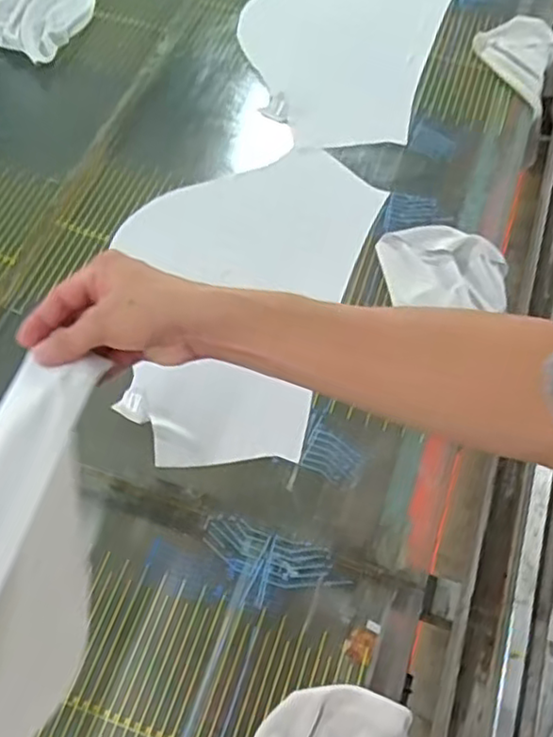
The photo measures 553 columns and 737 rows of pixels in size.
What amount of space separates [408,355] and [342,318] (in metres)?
0.05

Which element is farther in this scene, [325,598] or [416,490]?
[416,490]

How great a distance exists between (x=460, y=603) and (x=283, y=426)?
0.829ft

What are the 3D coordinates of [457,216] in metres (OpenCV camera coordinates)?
(0.232, -0.192, 0.924)

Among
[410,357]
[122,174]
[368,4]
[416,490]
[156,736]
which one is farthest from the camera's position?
[368,4]

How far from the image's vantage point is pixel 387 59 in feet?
4.24

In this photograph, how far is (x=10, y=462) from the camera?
0.44 metres

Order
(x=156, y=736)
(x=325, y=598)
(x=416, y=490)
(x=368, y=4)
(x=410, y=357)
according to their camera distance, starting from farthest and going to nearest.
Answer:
(x=368, y=4), (x=416, y=490), (x=325, y=598), (x=156, y=736), (x=410, y=357)

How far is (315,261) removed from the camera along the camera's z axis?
0.90 metres

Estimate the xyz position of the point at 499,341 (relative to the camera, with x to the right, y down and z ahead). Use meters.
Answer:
(0.131, -0.014, 0.414)

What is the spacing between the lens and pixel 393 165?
3.087 ft

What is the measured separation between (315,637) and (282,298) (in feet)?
1.11

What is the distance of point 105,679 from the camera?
55.7 centimetres

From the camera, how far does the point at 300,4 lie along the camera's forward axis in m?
1.22

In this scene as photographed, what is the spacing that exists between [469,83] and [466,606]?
770 millimetres

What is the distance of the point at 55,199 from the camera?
84.3cm

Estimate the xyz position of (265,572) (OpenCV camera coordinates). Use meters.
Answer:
(-0.011, 0.199, 0.627)

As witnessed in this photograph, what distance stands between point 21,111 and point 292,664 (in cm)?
82.4

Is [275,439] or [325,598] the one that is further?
[275,439]

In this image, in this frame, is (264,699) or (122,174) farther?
(122,174)

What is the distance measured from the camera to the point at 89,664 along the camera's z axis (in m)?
0.56

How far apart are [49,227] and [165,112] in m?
0.25

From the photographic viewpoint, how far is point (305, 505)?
2.224 ft
